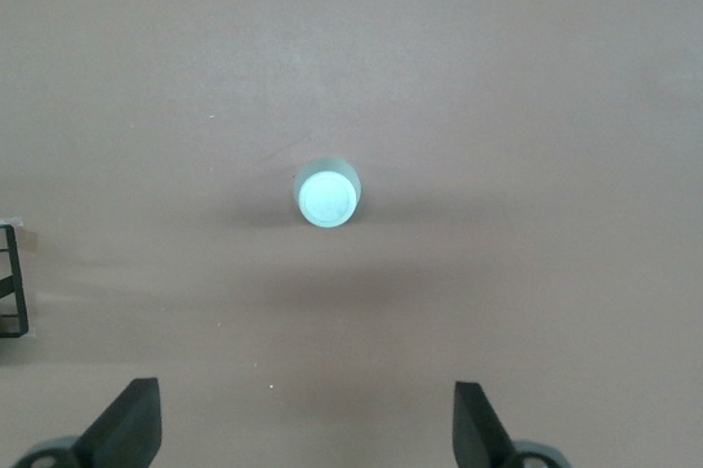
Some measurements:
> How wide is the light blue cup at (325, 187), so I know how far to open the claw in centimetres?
7
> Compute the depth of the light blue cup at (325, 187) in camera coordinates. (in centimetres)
48
